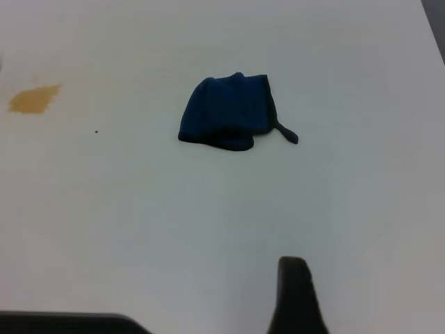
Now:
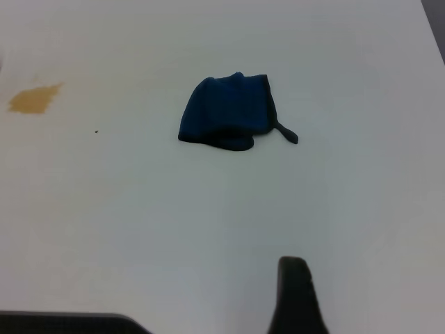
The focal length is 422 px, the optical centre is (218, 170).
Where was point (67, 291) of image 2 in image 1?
[66, 292]
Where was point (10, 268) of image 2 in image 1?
[10, 269]
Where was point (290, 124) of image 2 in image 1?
[291, 123]
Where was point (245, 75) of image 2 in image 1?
[245, 75]
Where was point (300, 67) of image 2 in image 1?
[300, 67]
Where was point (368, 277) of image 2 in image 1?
[368, 277]
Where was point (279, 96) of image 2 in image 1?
[279, 96]
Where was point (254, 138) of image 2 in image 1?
[254, 138]
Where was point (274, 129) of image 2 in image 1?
[275, 129]
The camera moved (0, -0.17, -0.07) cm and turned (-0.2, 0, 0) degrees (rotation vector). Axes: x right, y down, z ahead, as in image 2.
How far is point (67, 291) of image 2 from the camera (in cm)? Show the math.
In image 1: (66, 292)
Lens distortion: small
With the camera's turn undone = (66, 292) rotated by (0.2, 0, 0) degrees = (66, 290)
Disparity in x = 66 - 67 = -1 px, too small to triangulate
Depth by eye ≈ 47.3 cm
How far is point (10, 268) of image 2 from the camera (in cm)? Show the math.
In image 1: (10, 269)
Lens distortion: small
With the camera's turn undone = (10, 269) rotated by (0.2, 0, 0) degrees = (10, 267)
Disparity in y = 267 - 268 = -1 px, too small to triangulate
Depth by eye ≈ 48.7 cm
